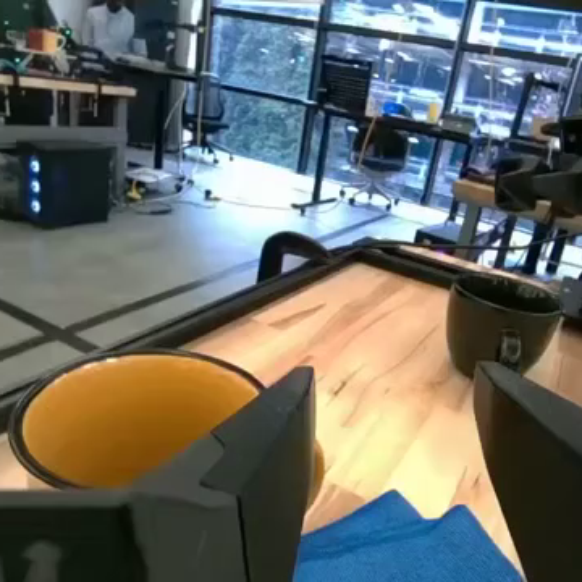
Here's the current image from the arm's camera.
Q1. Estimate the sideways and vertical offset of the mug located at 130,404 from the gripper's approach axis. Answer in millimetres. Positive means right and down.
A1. -125, 94

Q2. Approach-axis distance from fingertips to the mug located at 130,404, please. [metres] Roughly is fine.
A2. 0.14

